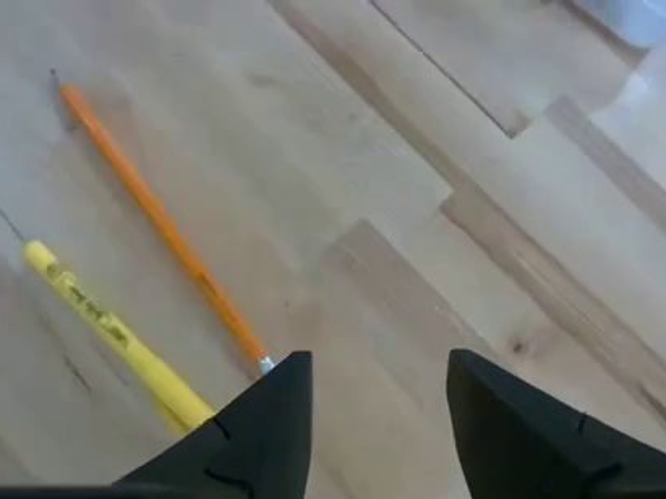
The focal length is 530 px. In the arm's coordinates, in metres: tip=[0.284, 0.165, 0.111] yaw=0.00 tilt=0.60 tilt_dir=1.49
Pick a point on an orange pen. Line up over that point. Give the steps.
Orange pen: at (123, 167)
Going straight down, the gripper lands at: (352, 398)
Gap right in the picture ≈ -0.105 m
Gap up in the picture ≈ 0.102 m
Picture right, in the arm's axes = (cos(yaw), sin(yaw)) = (cos(0.00), sin(0.00)) = (1.000, 0.000)
Picture up, in the arm's axes = (-sin(yaw), cos(yaw)) = (0.000, 1.000)
Move = gap right × picture right + gap up × picture up = -0.105 × (1.000, 0.000) + 0.102 × (0.000, 1.000) = (-0.105, 0.102) m
Goal = tip + move = (0.284, 0.165) + (-0.105, 0.102) = (0.179, 0.267) m
Distance to move = √((-0.105)² + 0.102²) = 0.146 m
Lined up already (within 0.02 m)? 0.146 ≥ 0.02, so no
